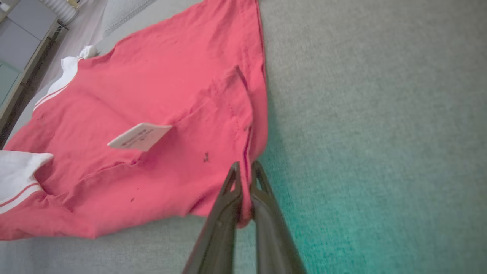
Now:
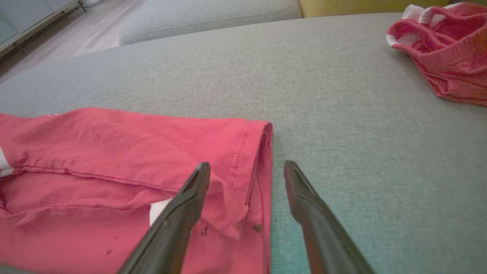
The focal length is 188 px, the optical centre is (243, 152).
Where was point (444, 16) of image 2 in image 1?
out of view
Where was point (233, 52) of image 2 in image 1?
out of view
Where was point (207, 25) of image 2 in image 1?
out of view
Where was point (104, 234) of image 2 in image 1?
[131, 187]
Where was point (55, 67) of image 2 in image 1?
[54, 77]
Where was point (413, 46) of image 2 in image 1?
out of view
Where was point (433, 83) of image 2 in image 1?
out of view
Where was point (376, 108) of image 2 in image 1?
out of view
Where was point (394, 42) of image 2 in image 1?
out of view
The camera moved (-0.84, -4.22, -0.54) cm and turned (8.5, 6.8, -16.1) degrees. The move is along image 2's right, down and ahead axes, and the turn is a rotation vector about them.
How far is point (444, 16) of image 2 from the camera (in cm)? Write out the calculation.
Same point in image 1: out of view, so can't triangulate
Estimated depth ≈ 18.2 cm
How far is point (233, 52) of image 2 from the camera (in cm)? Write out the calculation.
Same point in image 1: out of view, so can't triangulate
Estimated depth ≈ 26.6 cm
